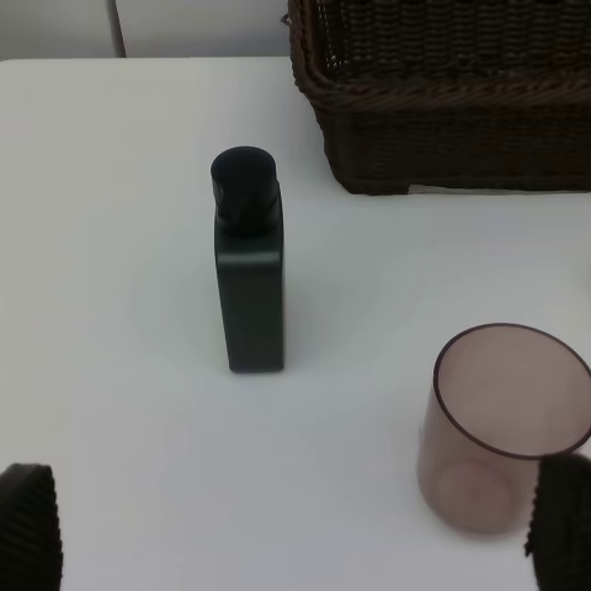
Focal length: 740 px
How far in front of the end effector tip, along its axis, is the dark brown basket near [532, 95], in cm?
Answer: 35.0
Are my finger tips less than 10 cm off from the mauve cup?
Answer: no
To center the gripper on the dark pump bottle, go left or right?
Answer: left
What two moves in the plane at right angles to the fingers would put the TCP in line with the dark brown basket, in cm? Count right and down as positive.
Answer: +15.0, -1.3
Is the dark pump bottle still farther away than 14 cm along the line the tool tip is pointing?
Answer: yes
